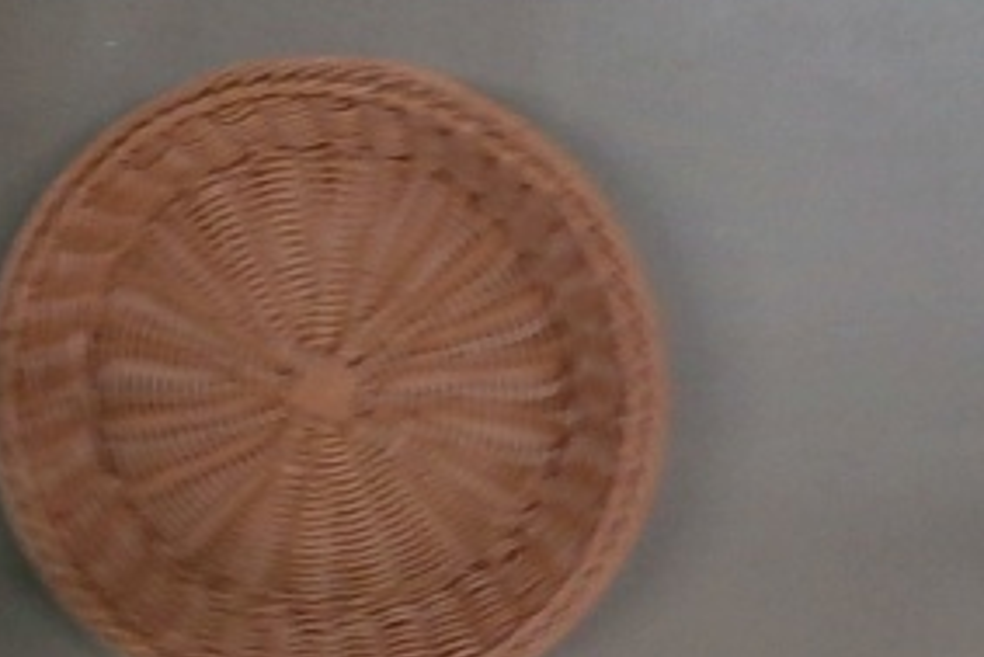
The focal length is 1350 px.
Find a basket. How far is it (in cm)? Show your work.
Location: (325, 391)
Edges: (22, 543), (625, 241)
Size in pixels = sqrt((625 - 22)^2 + (543 - 241)^2) = 674 px
Actual size ≈ 29.3 cm
Distance = focal length * actual size / size in pixels = 1350 * 29.3 / 674 = 58.7 cm
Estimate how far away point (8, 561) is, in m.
0.652
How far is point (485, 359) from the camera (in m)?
0.610
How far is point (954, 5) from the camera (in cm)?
58.4
